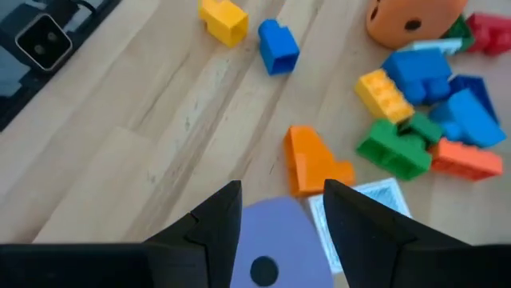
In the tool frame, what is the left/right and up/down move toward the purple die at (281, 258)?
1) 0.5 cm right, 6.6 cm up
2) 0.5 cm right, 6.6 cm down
2
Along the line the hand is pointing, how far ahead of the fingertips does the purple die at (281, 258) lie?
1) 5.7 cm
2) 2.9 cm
2
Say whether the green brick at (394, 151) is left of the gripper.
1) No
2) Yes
1
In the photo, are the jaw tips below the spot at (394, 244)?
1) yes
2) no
2
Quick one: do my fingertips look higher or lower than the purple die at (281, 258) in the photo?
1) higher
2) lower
1
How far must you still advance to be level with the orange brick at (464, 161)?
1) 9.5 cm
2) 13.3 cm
2
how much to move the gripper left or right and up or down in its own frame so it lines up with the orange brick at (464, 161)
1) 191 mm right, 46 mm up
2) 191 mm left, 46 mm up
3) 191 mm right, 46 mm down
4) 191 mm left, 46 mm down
3
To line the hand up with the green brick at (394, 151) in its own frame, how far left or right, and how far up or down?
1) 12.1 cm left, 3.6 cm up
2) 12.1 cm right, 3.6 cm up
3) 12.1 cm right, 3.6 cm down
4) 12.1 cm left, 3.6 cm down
3
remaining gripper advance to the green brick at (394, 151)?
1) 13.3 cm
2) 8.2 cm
1
